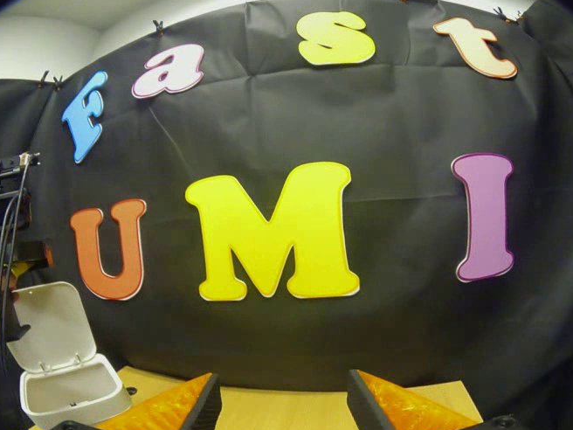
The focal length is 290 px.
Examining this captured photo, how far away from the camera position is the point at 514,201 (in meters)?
0.47

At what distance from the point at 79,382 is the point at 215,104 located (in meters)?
0.79

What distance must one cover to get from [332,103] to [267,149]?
192 millimetres

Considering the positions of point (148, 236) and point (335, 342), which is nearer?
point (335, 342)

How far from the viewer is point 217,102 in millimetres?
639

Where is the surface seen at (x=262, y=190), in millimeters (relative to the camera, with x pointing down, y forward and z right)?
(-58, 584, -50)

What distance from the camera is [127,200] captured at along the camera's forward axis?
0.65 meters

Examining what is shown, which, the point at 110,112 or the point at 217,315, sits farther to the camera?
the point at 110,112

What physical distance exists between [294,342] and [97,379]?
0.47 metres

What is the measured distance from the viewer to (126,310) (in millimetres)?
648

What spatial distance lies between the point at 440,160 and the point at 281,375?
69.9cm

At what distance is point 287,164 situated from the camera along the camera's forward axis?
0.58 metres

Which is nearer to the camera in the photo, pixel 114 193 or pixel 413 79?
pixel 413 79

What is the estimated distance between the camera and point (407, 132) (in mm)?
543

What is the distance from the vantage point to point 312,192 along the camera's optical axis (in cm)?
55.9

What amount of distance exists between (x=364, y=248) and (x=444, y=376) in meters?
0.48

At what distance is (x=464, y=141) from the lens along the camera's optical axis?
510mm

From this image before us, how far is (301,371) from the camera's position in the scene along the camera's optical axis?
594 mm

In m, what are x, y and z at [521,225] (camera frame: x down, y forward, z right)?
(-0.003, 0.465, 0.528)

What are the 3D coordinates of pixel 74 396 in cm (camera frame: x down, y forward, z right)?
(40.1, 33.0, -45.7)

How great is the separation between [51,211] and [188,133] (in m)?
0.60
